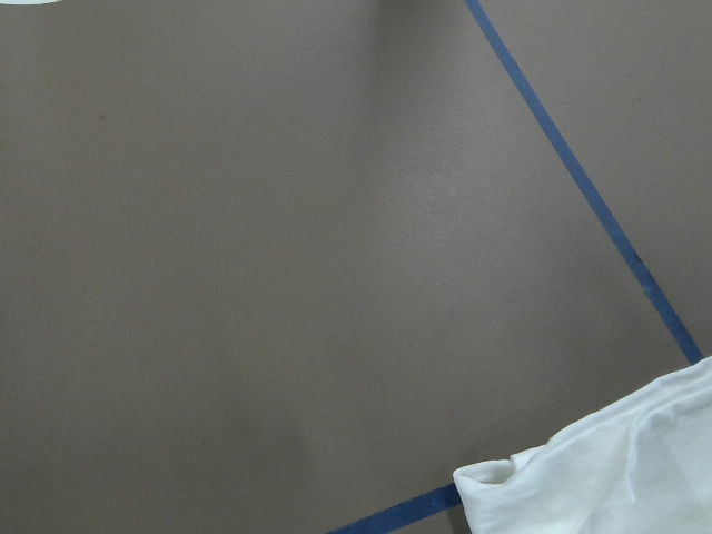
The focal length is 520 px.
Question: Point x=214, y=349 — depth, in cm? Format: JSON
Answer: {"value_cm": 28.2}

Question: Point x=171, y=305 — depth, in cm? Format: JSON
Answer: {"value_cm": 29.1}

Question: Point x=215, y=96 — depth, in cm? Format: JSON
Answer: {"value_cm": 35.1}

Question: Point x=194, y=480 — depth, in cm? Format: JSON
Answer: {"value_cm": 25.6}

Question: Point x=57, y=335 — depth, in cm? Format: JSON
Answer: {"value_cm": 28.3}

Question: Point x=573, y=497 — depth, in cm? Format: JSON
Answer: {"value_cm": 25.2}

